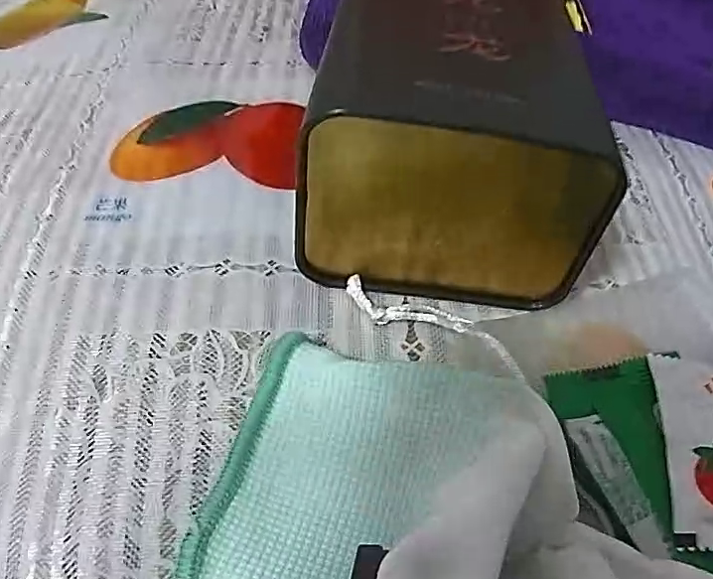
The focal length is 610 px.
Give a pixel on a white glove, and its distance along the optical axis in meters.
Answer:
[482,563], 0.090 meters

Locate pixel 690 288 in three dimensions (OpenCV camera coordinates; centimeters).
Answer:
(11.9, -0.4, 19.6)

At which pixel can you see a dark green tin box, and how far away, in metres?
(462, 117), 0.136 metres

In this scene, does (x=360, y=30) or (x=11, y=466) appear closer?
(x=11, y=466)

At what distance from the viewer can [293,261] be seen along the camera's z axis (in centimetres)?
18.6

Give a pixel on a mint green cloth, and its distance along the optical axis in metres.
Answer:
[353, 466], 0.135 metres

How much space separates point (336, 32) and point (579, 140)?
73 mm

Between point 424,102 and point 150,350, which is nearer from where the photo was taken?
point 424,102

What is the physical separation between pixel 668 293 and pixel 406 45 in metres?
0.122

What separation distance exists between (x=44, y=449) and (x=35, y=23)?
0.855ft

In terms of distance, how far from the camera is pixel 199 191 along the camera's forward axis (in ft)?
0.666

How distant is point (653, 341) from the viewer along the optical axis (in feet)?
0.589

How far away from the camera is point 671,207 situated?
0.735 ft

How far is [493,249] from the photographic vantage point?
0.541 ft

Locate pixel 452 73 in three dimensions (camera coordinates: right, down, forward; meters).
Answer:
(0.023, -0.056, 0.148)

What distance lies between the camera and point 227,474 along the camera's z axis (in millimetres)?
136

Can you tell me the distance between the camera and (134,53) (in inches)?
10.31

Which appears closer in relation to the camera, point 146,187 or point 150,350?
point 150,350

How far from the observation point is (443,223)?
0.160 metres

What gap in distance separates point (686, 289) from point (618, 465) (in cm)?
8.9
